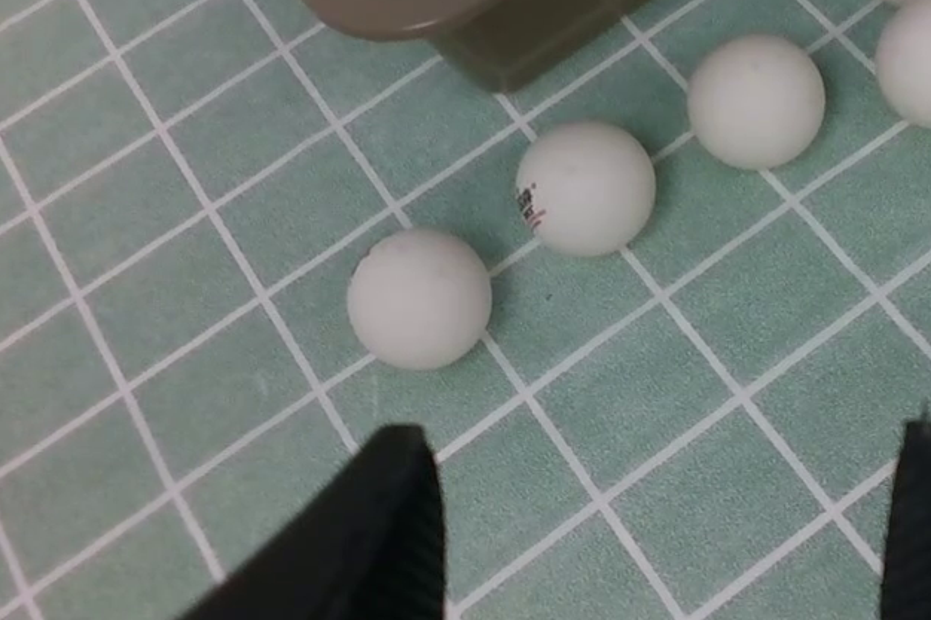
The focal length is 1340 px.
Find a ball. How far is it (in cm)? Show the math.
Pixel: (756, 88)
Edges: (687, 102), (824, 102)
Apparent size = 824 - 687 = 137 px
Actual size ≈ 3.9 cm
Depth = focal length × actual size / apparent size = 1340 × 3.9 / 137 = 38.1 cm
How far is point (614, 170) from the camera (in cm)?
37.2
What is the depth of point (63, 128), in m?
0.454
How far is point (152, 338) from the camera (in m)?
0.409
